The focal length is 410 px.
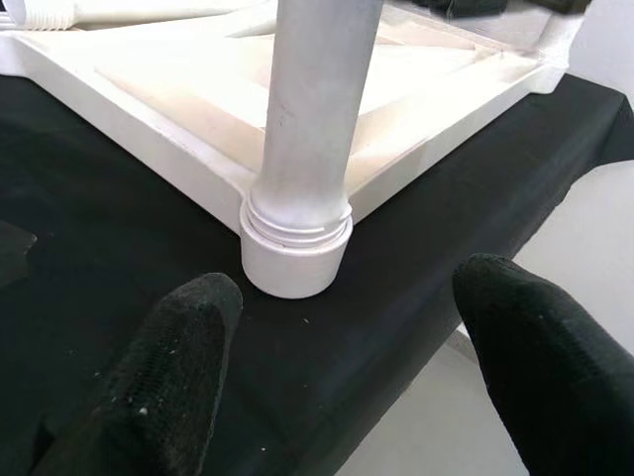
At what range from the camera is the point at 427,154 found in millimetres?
305

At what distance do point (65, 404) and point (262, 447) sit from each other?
0.250 feet

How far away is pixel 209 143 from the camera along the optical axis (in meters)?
0.233

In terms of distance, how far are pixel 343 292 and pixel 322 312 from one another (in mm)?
19

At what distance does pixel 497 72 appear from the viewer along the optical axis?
449 millimetres

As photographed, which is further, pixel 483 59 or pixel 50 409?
pixel 483 59

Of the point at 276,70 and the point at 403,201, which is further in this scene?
the point at 403,201

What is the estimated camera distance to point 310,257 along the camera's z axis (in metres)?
0.180

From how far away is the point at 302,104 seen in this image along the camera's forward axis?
14.1cm

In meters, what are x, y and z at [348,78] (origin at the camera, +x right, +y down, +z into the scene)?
(0.010, -0.054, 0.138)

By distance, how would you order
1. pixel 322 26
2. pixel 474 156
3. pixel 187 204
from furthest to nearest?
pixel 474 156 > pixel 187 204 > pixel 322 26

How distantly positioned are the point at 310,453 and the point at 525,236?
0.816 feet

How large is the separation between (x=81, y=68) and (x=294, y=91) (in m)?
0.220

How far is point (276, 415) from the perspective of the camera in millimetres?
164

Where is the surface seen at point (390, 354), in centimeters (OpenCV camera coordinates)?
(3.7, 5.9, 20.4)

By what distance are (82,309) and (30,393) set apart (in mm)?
40

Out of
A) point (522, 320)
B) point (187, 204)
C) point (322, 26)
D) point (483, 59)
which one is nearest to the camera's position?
point (522, 320)

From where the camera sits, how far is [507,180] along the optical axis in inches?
13.15

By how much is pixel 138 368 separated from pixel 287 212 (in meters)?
0.113

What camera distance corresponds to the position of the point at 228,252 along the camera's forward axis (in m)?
0.222

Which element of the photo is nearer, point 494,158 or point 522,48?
point 494,158

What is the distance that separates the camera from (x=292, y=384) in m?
0.174

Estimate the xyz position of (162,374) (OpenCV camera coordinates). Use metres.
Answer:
(-0.024, 0.021, 0.063)
